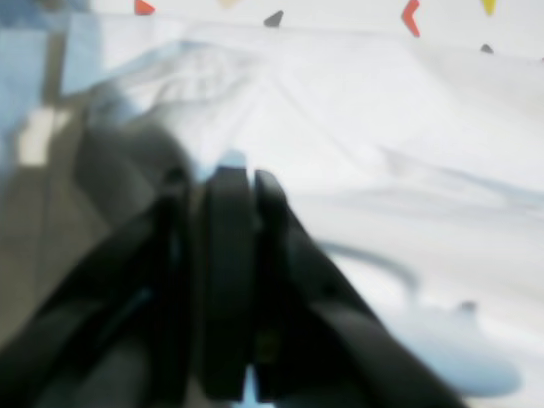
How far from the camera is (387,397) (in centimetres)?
6.6

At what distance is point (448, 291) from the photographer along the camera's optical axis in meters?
0.17

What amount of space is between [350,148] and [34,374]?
11.9cm

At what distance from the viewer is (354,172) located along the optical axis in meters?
0.17

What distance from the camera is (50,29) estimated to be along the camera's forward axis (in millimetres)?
160

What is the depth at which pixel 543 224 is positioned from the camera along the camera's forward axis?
0.588 ft

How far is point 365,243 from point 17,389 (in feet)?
0.39

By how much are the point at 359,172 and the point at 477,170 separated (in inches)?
1.56

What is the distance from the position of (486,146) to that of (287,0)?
76 millimetres

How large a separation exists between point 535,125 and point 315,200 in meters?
0.07

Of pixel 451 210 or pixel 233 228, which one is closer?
pixel 233 228

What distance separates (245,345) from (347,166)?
0.08 m

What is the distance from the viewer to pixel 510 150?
17.8cm

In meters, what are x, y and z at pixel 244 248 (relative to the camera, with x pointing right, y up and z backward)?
(-0.005, -0.008, -0.095)

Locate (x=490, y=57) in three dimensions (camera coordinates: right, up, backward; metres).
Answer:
(0.065, 0.044, -0.176)

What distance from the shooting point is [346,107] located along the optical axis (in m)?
0.16

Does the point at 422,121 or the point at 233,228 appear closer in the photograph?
the point at 233,228

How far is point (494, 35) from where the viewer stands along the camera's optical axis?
176mm

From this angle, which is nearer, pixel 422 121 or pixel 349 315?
pixel 349 315

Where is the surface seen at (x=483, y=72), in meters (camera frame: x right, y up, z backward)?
(0.063, 0.039, -0.175)

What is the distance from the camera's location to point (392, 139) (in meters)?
0.17
